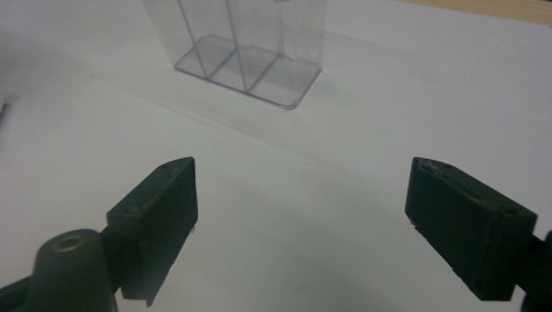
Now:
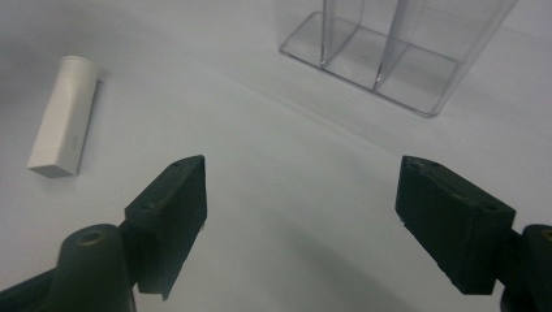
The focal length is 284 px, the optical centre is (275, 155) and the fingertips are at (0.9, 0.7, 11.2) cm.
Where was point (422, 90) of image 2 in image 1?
[284, 88]
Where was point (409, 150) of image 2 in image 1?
[276, 138]
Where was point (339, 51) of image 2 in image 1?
[222, 65]
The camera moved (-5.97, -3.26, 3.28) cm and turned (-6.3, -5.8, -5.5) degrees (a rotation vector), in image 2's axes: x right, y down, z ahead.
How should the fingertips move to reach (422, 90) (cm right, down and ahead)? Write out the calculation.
Match in image 1: (284, 88)
Lens distortion: small
Without the rotation = (284, 88) rotated by (6.3, 5.8, 5.5) degrees = (322, 56)
Parallax in x = 322 - 422 = -100 px
Pixels from centre = 322 - 275 = 47 px
Depth = (focal length · move right - pixels from centre · move ahead) / parallax = (284 · (-5.97) - 47 · 3.28) / (-100) = (-1695.48 - 154.16) / (-100) = -1849.64 / (-100) = 18.5 cm
Right of the camera = (x - centre x) · depth / focal length = (422 - 275) · 18.5 / 284 = 9.6 cm
Down from the camera = (y - centre y) · depth / focal length = (90 - 155) · 18.5 / 284 = -4.2 cm
Offset = (right, down, depth) - fingertips = (9.6, -4.2, 18.5) - (0.9, 0.7, 11.2) = (8.7, -4.9, 7.3) cm
Is that point where the fingertips would close? no
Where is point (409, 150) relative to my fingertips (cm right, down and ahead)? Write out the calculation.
Match in image 1: (276, 138)
Lens distortion: small
Without the rotation = (276, 138) rotated by (6.3, 5.8, 5.5) degrees = (308, 108)
Parallax in x = 308 - 409 = -101 px
Pixels from centre = 308 - 275 = 33 px
Depth = (focal length · move right - pixels from centre · move ahead) / parallax = (284 · (-5.97) - 33 · 3.28) / (-101) = (-1695.48 - 108.24) / (-101) = -1803.72 / (-101) = 17.9 cm
Right of the camera = (x - centre x) · depth / focal length = (409 - 275) · 17.9 / 284 = 8.4 cm
Down from the camera = (y - centre y) · depth / focal length = (150 - 155) · 17.9 / 284 = -0.3 cm
Offset = (right, down, depth) - fingertips = (8.4, -0.3, 17.9) - (0.9, 0.7, 11.2) = (7.5, -1.0, 6.7) cm
Is that point where the fingertips would close? no
